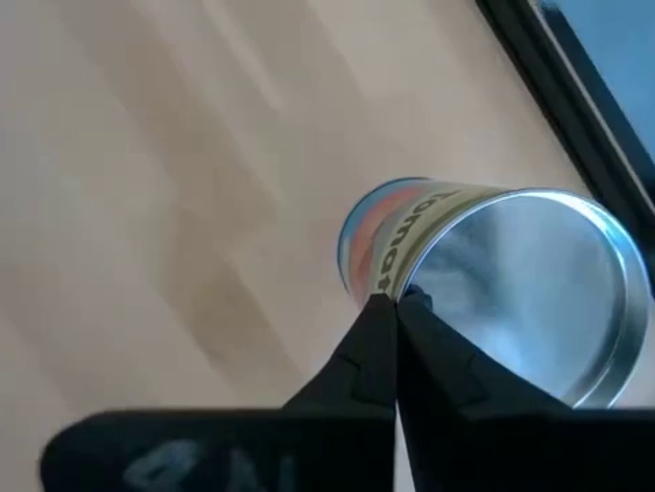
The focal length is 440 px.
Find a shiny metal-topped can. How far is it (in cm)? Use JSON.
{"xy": [521, 308], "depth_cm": 13.1}
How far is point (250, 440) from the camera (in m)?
0.034
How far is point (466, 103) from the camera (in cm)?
30.7
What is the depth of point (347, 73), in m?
0.300
